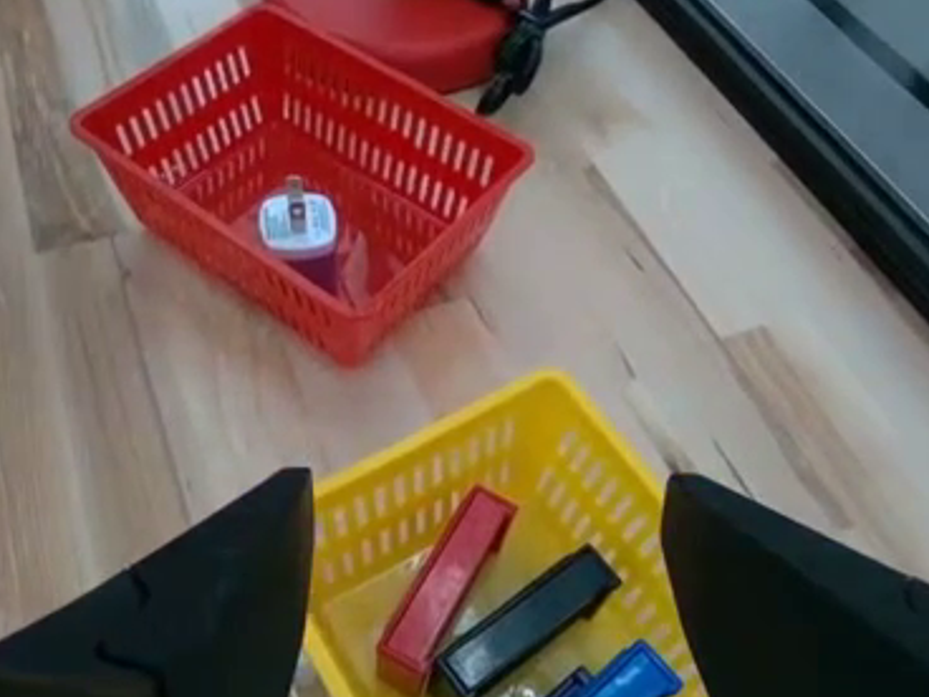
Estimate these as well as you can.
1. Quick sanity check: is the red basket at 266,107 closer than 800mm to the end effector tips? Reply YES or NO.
YES
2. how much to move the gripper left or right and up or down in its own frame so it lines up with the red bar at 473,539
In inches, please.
right: 0.3, down: 3.4
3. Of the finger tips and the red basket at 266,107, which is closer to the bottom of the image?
the finger tips
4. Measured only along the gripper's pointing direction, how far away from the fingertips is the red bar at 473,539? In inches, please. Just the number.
4.9
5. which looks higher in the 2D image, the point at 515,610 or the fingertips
the fingertips
